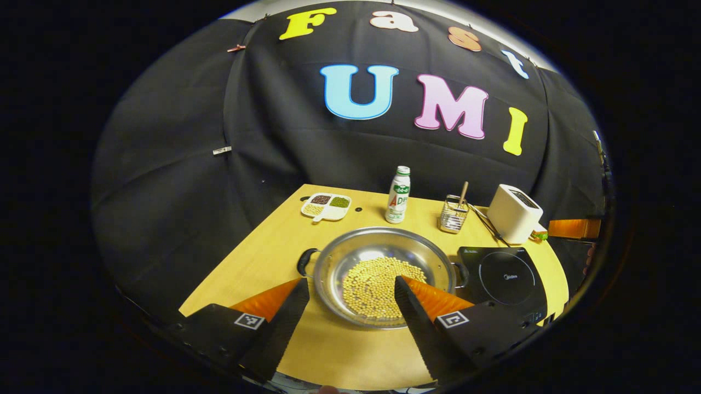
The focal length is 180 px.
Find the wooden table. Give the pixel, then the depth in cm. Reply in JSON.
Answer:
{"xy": [273, 249], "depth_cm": 42.2}

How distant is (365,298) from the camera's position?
30.1 centimetres

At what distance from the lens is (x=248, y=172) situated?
77.1 centimetres

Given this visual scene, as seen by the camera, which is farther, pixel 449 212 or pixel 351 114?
pixel 351 114

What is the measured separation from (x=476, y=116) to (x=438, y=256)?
0.734 m

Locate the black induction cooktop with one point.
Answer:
(501, 276)

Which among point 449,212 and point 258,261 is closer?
point 258,261

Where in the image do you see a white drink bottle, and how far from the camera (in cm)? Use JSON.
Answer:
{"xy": [398, 195], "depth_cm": 51.2}

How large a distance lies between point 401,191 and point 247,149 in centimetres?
74.1

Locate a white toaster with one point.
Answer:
[513,213]

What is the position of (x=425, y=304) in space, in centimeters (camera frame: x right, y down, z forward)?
(5.2, 8.3, 9.3)

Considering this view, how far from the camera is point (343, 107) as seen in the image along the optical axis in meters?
0.648

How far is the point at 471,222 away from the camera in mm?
555

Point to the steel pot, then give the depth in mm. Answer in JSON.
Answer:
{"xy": [383, 257], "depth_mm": 413}

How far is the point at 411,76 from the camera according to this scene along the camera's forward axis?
1.778 ft

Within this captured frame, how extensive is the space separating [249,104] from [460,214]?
105.5 cm

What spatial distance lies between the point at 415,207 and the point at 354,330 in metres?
0.552

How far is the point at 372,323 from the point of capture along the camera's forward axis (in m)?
0.222

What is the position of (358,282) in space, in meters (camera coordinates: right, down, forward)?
(0.019, 0.203, 0.344)

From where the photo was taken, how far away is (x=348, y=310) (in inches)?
10.54

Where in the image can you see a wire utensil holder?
[453, 214]

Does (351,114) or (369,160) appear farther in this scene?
(369,160)

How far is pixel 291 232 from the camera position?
1.629 ft
